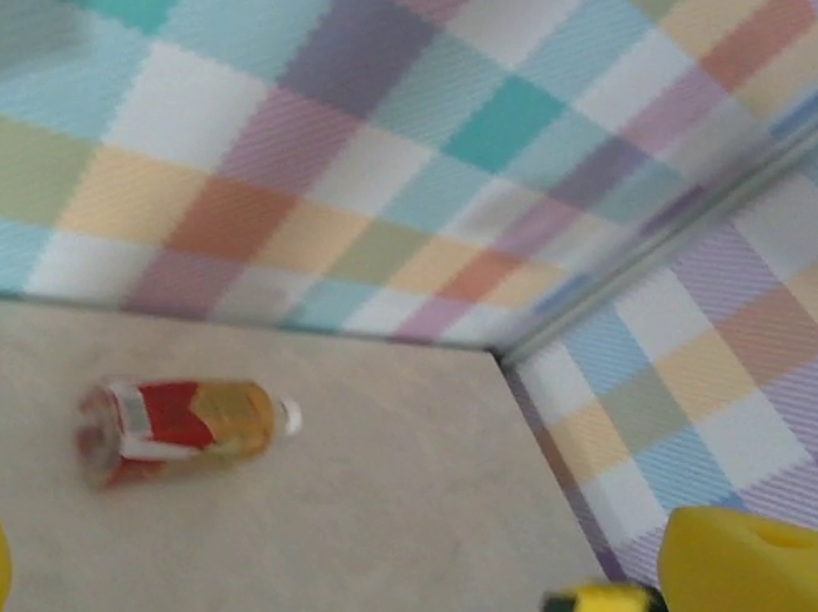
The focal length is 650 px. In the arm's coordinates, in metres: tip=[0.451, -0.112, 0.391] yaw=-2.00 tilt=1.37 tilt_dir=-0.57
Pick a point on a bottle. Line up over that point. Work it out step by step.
Bottle: at (150, 427)
Spot straight below the gripper: below the image
Gap right in the image ≈ 0.055 m
Gap up in the image ≈ 0.238 m
Image right, in the arm's axes = (cos(yaw), sin(yaw)) = (cos(-2.00), sin(-2.00)) = (-0.416, -0.909)
Image up, in the arm's axes = (-sin(yaw), cos(yaw)) = (0.909, -0.416)
Move = gap right × image right + gap up × image up = 0.055 × (-0.416, -0.909) + 0.238 × (0.909, -0.416) = (0.193, -0.149) m
Target = tip + move = (0.451, -0.112) + (0.193, -0.149) = (0.644, -0.261) m
Length of the move = √(0.193² + (-0.149)²) = 0.244 m
Lined up to begin with (within 0.02 m)? 0.244 ≥ 0.02, so no
